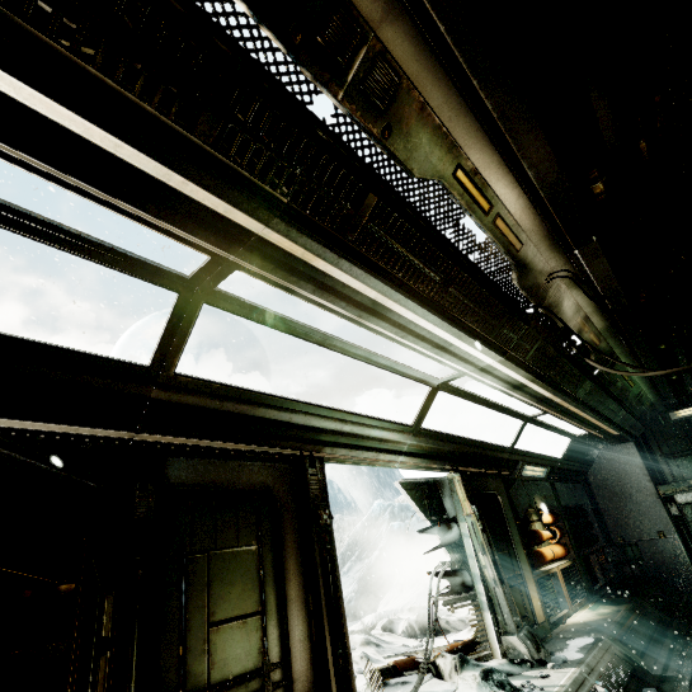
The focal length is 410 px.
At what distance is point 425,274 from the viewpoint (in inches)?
136

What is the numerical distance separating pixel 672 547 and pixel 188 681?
45.5 ft

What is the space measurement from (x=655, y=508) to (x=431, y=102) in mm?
14019

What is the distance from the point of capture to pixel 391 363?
184 inches

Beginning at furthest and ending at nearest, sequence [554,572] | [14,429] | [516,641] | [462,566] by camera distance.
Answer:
[554,572]
[462,566]
[516,641]
[14,429]

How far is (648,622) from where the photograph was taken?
314 inches

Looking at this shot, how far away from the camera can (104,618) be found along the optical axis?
2.42 meters

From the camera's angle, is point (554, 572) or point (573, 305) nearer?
point (573, 305)

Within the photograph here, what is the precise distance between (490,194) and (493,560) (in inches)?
214

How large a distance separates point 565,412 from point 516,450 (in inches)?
47.0

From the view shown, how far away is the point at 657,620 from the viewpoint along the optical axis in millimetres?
8328

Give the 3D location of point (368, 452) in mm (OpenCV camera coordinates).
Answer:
(274, 1327, 5034)

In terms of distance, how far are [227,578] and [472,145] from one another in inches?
149

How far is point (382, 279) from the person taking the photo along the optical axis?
3.18 metres

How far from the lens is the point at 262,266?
280 centimetres

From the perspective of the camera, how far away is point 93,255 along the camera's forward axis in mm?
2419

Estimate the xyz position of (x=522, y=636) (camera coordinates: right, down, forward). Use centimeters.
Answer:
(249, 412, 577)

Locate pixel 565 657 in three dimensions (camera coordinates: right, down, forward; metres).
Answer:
(2.99, 4.25, 5.58)

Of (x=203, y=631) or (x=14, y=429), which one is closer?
(x=14, y=429)

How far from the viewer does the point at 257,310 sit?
3272 mm

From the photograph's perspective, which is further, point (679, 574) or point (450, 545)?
point (679, 574)

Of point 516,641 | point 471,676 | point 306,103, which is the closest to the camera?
point 306,103

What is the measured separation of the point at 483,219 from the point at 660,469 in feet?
41.6
